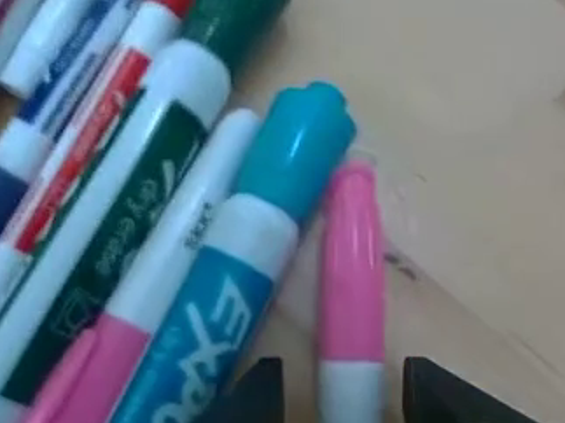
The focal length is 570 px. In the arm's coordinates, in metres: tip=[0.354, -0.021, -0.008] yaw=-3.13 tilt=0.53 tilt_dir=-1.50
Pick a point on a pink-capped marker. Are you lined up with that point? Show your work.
Pink-capped marker: pixel (350, 329)
Where the gripper would land: (344, 374)
Offset right in the picture ≈ 0.001 m
Offset up in the picture ≈ 0.008 m
Picture right, in the arm's axes = (cos(yaw), sin(yaw)) = (cos(-3.13), sin(-3.13)) = (-1.000, -0.012)
Picture up, in the arm's axes = (-sin(yaw), cos(yaw)) = (0.012, -1.000)
Move = offset right · picture right + offset up · picture up = 0.001 · (-1.000, -0.012) + 0.008 · (0.012, -1.000) = (-0.001, -0.008) m
Target = tip + move = (0.354, -0.021) + (-0.001, -0.008) = (0.353, -0.029) m
Length of the move = √((-0.001)² + (-0.008)²) = 0.008 m
Lined up (within 0.02 m)? 0.008 < 0.02, so yes
